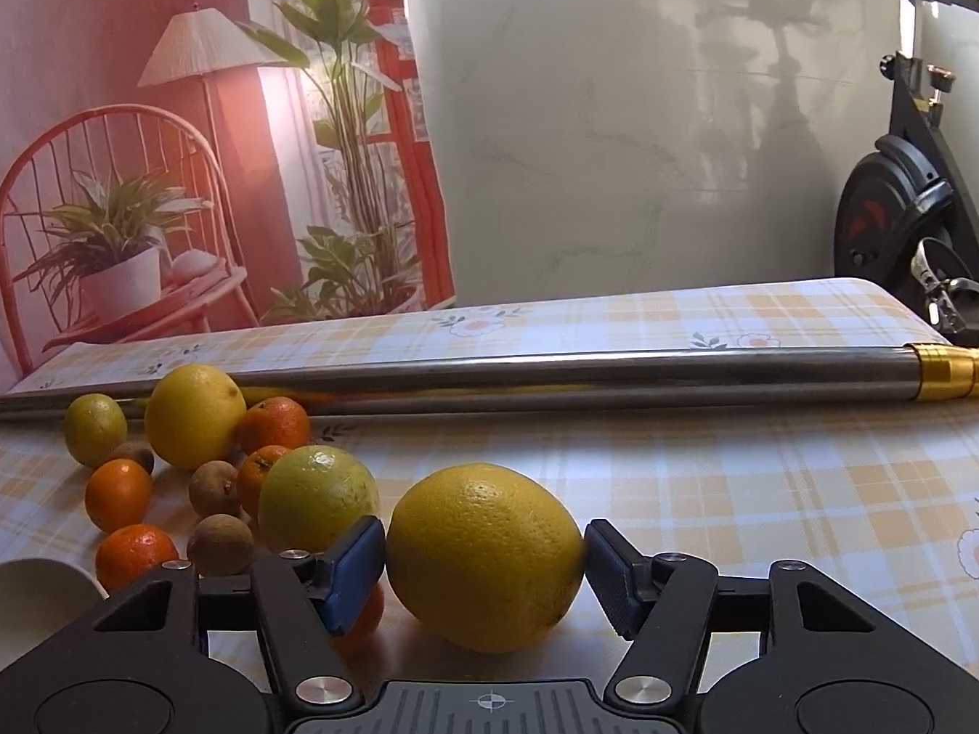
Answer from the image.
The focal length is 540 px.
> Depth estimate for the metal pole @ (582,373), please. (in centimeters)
25.1
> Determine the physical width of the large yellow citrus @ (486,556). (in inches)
1.9
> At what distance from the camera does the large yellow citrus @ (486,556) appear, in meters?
0.118
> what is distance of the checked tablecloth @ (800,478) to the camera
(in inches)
7.7
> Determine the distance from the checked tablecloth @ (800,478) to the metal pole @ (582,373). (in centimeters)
11.1
